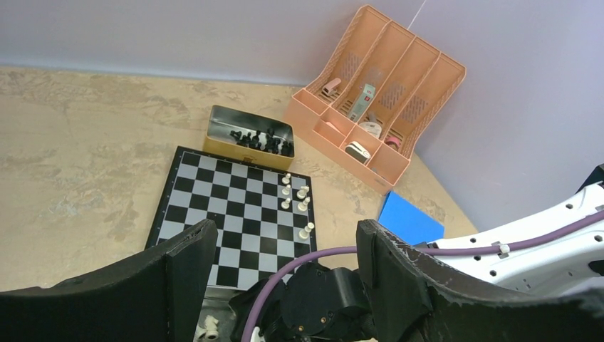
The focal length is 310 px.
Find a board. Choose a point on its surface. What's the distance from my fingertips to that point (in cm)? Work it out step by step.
Where the fingertips would meet: pixel (290, 225), depth ≈ 14.8 cm
Board: pixel (221, 189), depth ≈ 56.9 cm
Forward = object depth - fingertip depth = 56.9 - 14.8 = 42.1 cm
Right of the fingertips ≈ -15.1 cm
Down from the fingertips ≈ 0.3 cm
Distance = sqrt(forward^2 + right^2 + down^2) = sqrt(42.1^2 + (-15.1)^2 + 0.3^2) = 44.7 cm
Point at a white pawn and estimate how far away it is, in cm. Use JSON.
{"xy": [303, 206], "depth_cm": 61.3}
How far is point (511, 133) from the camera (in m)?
0.788
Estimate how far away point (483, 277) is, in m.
0.280
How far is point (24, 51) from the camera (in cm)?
59.8
